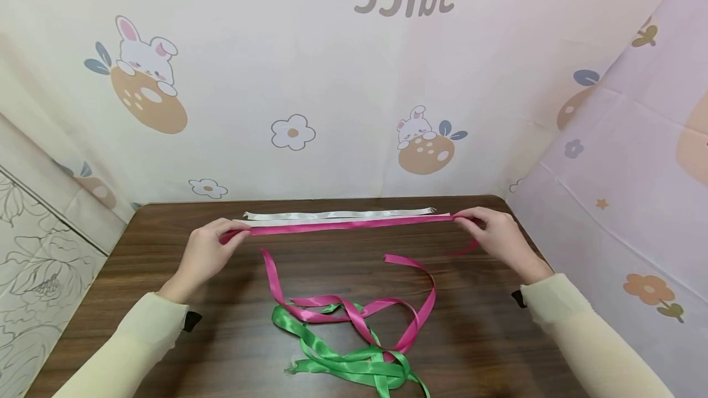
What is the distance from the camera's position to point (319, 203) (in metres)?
0.708

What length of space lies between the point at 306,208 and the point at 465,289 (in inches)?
16.91

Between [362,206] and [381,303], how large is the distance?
29.1cm

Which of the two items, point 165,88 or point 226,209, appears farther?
point 226,209

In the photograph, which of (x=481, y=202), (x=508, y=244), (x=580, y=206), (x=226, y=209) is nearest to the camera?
(x=508, y=244)

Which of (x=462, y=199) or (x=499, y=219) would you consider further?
(x=462, y=199)

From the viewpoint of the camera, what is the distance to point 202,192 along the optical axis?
25.95 inches

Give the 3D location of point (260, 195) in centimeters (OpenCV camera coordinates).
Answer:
(-21.3, -1.3, 65.1)

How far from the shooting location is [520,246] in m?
0.405

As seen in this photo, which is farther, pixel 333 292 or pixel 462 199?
pixel 462 199

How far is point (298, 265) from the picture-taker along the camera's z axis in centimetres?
56.4

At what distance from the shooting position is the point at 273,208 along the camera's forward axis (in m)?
0.675

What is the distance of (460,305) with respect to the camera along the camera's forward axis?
20.72 inches

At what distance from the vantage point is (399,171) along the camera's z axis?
666 mm

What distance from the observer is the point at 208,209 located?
0.662 metres

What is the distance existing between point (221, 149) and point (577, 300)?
0.660 m

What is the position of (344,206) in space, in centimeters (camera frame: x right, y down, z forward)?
(0.0, 2.0, 70.9)

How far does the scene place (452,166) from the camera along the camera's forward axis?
65.0 centimetres

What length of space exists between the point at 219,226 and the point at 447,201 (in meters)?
0.608

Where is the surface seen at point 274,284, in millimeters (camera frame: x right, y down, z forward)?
(-146, 196, 534)

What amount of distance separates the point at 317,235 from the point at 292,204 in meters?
0.139

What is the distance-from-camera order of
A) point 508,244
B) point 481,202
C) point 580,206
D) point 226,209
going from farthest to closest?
point 481,202, point 226,209, point 580,206, point 508,244

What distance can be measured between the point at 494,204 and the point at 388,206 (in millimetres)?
305
